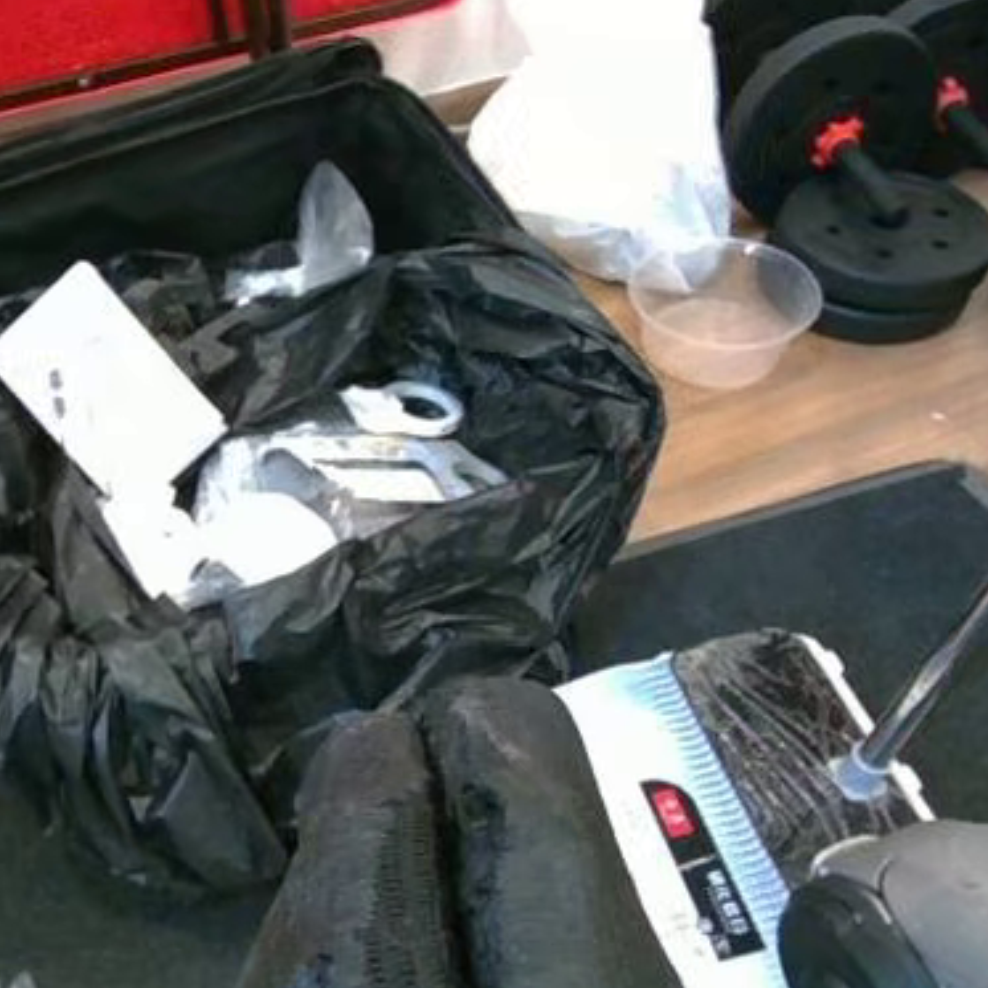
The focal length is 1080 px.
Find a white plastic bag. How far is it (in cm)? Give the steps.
Location: (599, 139)
Opposite edges: (488, 103), (716, 103)
Size in the image = 716 - 488 = 228 px
True size: about 21.7 cm
Distance from the camera = focal length * true size / size in the image = 1080 * 21.7 / 228 = 102.8 cm
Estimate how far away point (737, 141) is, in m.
1.05
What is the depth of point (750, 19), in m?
1.11
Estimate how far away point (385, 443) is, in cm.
80.0
